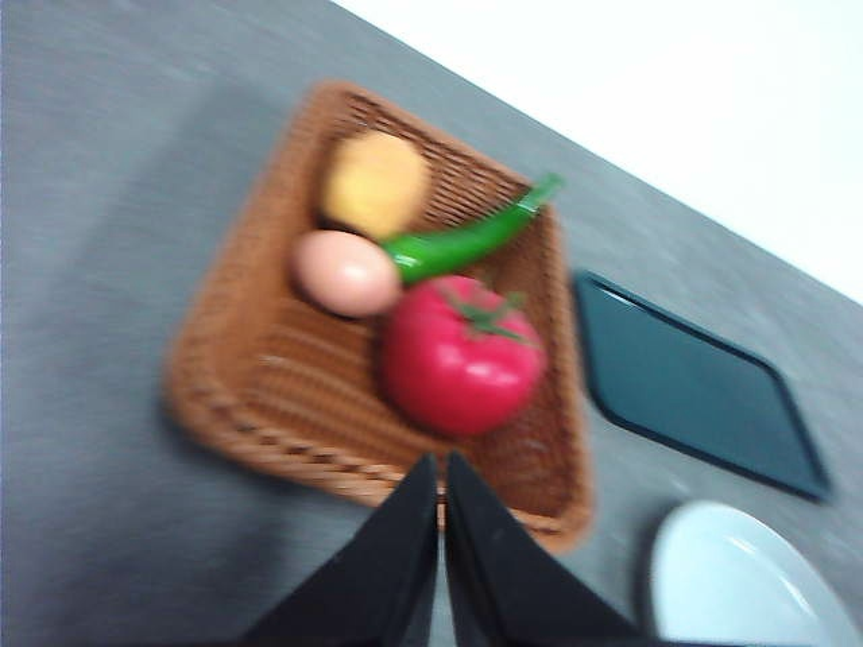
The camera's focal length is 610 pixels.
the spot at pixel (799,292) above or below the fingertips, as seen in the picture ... above
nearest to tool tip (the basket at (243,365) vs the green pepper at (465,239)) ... the basket
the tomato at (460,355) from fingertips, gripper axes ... right by 0.01m, then down by 0.04m, then forward by 0.16m
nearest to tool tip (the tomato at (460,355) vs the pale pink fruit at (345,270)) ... the tomato
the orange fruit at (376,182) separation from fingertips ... 0.26m
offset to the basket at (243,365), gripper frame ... left by 0.09m, then down by 0.05m, then forward by 0.16m
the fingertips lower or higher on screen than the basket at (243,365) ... lower
